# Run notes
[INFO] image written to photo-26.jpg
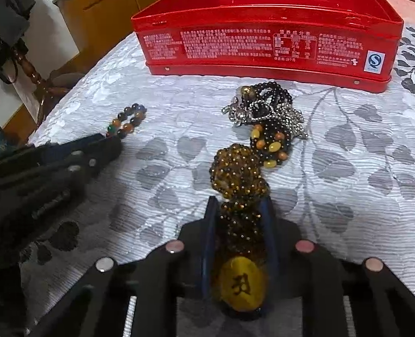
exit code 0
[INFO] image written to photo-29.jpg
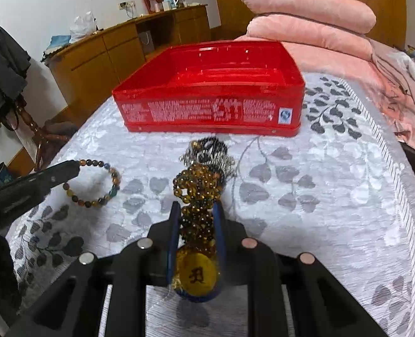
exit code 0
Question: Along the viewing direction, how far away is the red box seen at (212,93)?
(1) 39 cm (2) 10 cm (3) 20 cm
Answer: (3)

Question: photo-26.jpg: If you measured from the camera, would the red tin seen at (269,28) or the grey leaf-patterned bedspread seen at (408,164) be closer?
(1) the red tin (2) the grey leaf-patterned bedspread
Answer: (2)

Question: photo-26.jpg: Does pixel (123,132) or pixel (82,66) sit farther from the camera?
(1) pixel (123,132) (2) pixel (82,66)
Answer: (2)

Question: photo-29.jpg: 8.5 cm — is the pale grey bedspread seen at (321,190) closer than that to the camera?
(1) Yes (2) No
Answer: (2)

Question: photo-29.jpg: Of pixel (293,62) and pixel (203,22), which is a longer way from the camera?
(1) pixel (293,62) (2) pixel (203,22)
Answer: (2)

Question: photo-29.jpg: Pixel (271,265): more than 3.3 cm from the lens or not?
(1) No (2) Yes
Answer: (2)

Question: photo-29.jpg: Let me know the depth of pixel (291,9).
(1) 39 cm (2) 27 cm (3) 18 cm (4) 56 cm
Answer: (4)

